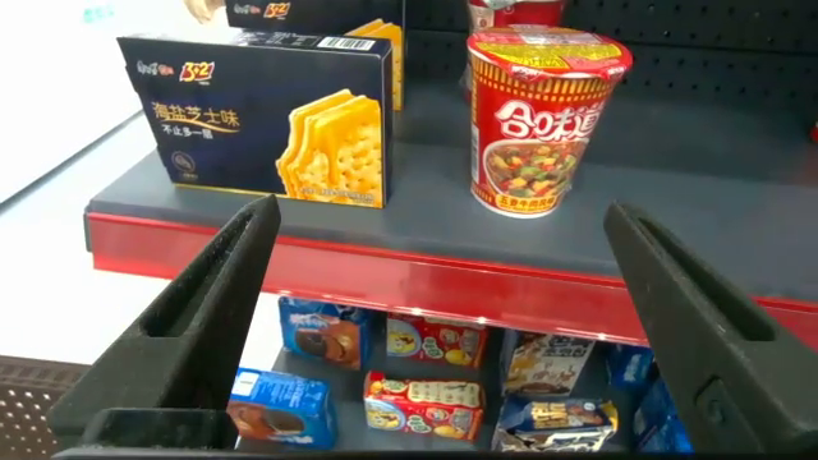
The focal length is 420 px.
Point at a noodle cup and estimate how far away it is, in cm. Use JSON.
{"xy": [543, 122], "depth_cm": 27.8}
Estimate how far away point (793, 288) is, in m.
0.276
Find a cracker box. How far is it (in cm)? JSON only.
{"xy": [276, 122], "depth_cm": 32.0}
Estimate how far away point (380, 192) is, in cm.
33.5
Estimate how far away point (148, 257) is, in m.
0.351
